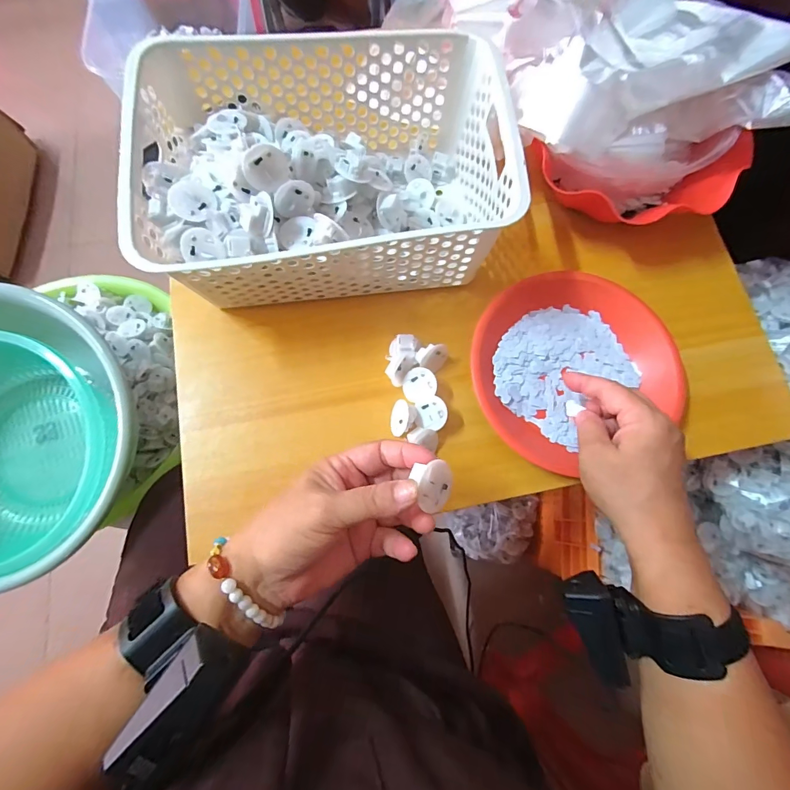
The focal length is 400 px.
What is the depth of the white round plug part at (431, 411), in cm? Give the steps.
Edges: (436, 395), (436, 431)
True size ~ 3.3 cm
Size in pixels = 431 - 395 = 36 px
Depth = focal length * true size / size in pixels = 400 * 3.3 / 36 = 36.7 cm
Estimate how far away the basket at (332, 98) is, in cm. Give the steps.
Edges: (118, 178), (528, 172)
True size ~ 37.5 cm
Size in pixels = sqrt((528 - 118)**2 + (178 - 172)**2) = 410 px
Depth = focal length * true size / size in pixels = 400 * 37.5 / 410 = 36.6 cm
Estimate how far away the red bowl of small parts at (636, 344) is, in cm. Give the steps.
Edges: (484, 415), (661, 321)
True size ~ 18.9 cm
Size in pixels = sqrt((661 - 484)**2 + (415 - 321)**2) = 200 px
Depth = focal length * true size / size in pixels = 400 * 18.9 / 200 = 37.8 cm
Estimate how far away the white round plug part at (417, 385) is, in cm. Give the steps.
Edges: (420, 367), (420, 403)
True size ~ 3.4 cm
Size in pixels = 403 - 367 = 36 px
Depth = focal length * true size / size in pixels = 400 * 3.4 / 36 = 37.8 cm
